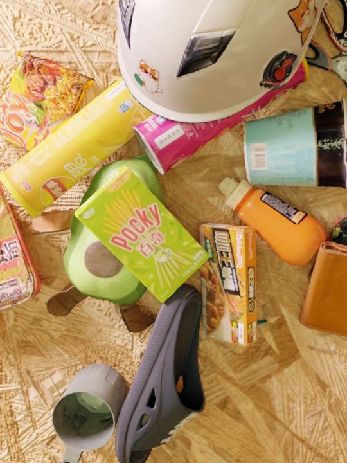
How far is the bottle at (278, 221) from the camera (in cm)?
75.6
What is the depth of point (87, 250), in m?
0.727
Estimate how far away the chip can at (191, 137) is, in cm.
71.4
